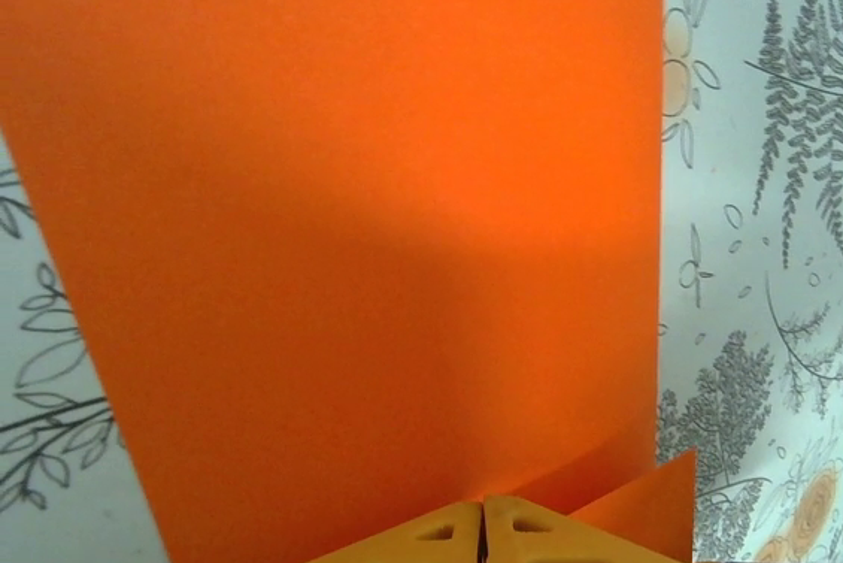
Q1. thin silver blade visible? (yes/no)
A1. No.

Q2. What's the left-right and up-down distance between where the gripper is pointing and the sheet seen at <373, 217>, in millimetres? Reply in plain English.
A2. Go 15 millimetres left and 48 millimetres up.

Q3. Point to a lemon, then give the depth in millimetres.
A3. I don't see any lemon in this image.

